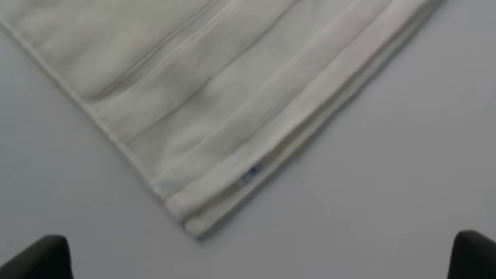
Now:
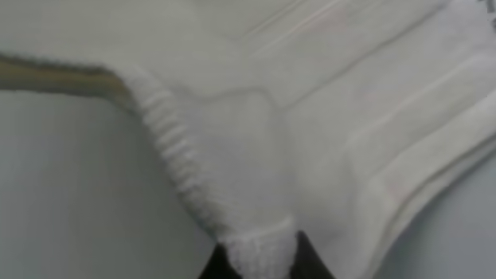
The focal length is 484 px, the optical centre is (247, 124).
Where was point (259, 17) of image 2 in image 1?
[119, 53]
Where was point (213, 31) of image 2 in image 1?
[87, 64]
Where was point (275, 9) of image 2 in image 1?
[129, 46]
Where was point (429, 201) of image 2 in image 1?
[250, 168]
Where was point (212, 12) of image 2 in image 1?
[86, 52]
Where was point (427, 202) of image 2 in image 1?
[249, 169]
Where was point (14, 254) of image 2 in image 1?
out of view
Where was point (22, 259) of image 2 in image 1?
out of view
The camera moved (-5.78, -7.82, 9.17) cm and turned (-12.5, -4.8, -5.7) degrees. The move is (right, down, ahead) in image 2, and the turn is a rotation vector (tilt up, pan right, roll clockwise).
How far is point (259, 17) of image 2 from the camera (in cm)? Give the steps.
Match in image 1: (119, 53)
Lens distortion: small
With the camera's turn undone = (119, 53) rotated by (12.5, 4.8, 5.7) degrees = (169, -69)
Shift in x = 169 - 259 = -90 px
Pixels from centre = 169 - 247 = -78 px
Depth = (focal length * move right - pixels from centre * move ahead) / shift = (484 * (-5.78) - (-78) * 9.17) / (-90) = (-2797.52 - (-715.26)) / (-90) = -2082.26 / (-90) = 23.1 cm
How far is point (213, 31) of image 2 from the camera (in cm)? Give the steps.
Match in image 1: (87, 64)
Lens distortion: small
With the camera's turn undone = (87, 64) rotated by (12.5, 4.8, 5.7) degrees = (136, -60)
Shift in y = -60 - 31 = -91 px
Pixels from centre = -60 - 124 = -184 px
Depth = (focal length * move down - pixels from centre * move ahead) / shift = (484 * (-7.82) - (-184) * 9.17) / (-91) = (-3784.88 - (-1687.28)) / (-91) = -2097.6 / (-91) = 23.1 cm
